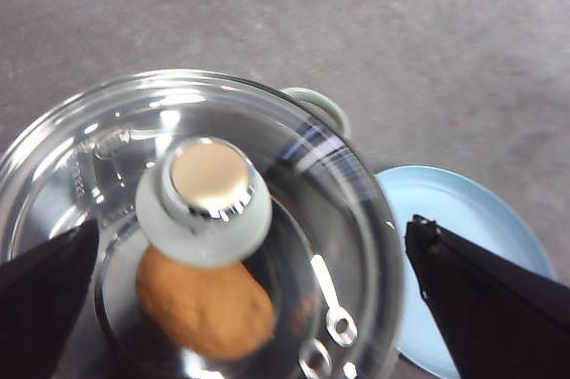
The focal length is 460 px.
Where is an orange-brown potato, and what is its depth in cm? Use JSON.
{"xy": [206, 308], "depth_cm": 27.7}
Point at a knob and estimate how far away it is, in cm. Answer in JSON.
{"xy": [206, 200], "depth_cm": 21.9}
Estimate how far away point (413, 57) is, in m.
0.615
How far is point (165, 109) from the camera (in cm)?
33.4
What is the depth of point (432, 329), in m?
0.393
